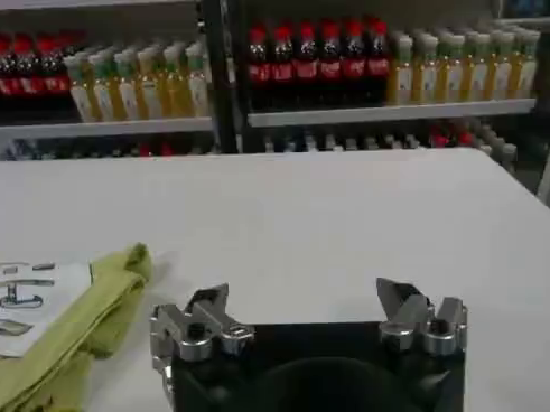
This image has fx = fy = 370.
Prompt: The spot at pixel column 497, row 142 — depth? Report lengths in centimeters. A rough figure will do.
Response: Approx. 121 centimeters.

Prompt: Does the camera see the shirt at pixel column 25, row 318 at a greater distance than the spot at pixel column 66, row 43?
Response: No.

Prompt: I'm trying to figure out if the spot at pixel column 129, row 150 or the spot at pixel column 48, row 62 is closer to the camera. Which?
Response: The spot at pixel column 48, row 62.

